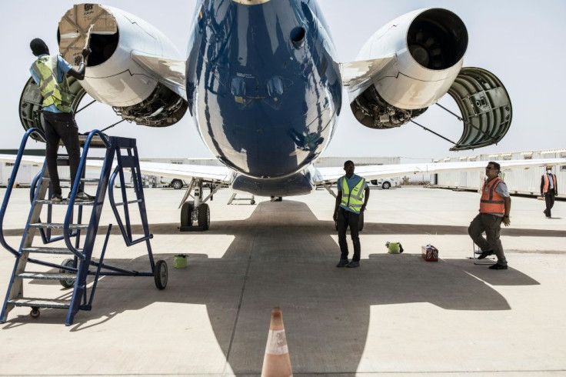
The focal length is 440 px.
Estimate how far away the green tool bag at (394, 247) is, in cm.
853.1
